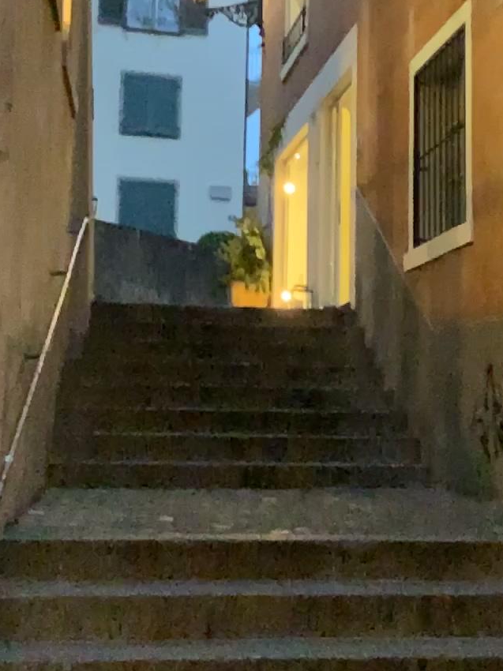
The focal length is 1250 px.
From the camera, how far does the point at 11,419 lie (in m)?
5.08

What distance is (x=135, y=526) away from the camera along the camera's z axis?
4.91 meters

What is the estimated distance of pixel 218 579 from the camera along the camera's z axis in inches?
183

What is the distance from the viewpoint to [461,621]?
4571 mm

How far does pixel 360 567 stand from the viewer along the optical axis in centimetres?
480
